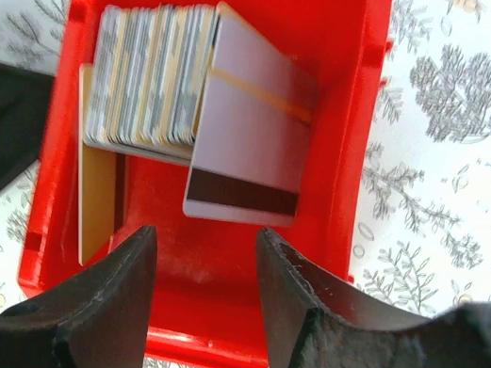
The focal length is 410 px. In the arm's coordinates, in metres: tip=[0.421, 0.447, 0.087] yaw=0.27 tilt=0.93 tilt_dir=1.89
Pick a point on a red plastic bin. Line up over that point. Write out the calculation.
Red plastic bin: pixel (316, 4)
Where the gripper would land: (216, 225)
Offset right in the image ≈ 0.044 m
Offset up in the image ≈ 0.093 m
Image right, in the arm's axes = (cos(yaw), sin(yaw)) = (cos(0.27), sin(0.27)) = (0.964, 0.267)
Image up, in the arm's axes = (-sin(yaw), cos(yaw)) = (-0.267, 0.964)
Move = offset right · image right + offset up · image up = 0.044 · (0.964, 0.267) + 0.093 · (-0.267, 0.964) = (0.018, 0.101) m
Target = tip + move = (0.421, 0.447) + (0.018, 0.101) = (0.439, 0.548) m
Length of the move = √(0.018² + 0.101²) = 0.103 m
Lined up before moving (within 0.02 m)? 0.103 ≥ 0.02, so no
